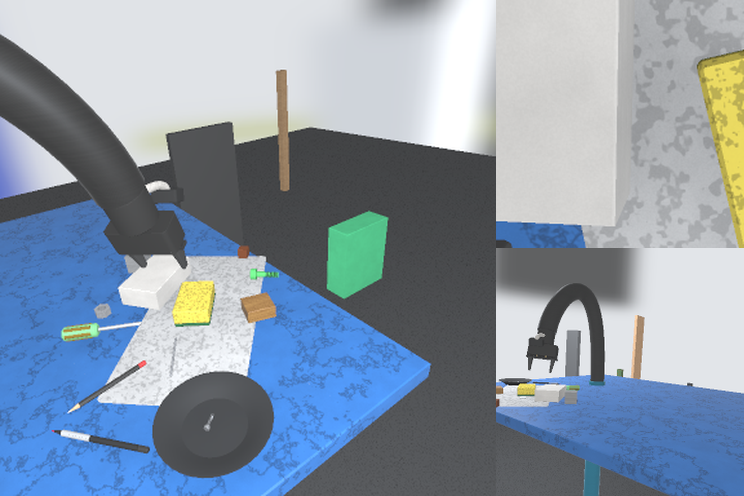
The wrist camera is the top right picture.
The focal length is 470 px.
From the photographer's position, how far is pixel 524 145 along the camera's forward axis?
0.520 feet

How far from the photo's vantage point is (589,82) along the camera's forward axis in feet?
0.500

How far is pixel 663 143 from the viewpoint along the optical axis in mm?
193

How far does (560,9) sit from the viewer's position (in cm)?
15.0

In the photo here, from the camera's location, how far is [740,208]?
0.159 meters
